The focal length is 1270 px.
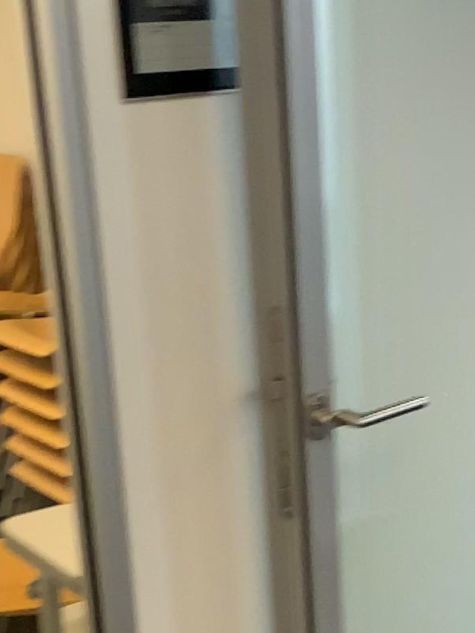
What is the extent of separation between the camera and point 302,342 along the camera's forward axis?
5.98 feet

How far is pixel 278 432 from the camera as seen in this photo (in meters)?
1.82

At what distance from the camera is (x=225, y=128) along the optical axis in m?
1.77

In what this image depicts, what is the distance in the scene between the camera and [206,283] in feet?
6.21

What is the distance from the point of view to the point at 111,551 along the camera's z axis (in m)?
1.85

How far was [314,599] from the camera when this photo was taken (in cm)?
195

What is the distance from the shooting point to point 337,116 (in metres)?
2.00

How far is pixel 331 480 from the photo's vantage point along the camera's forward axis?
2096mm

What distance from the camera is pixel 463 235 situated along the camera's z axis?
2211 millimetres
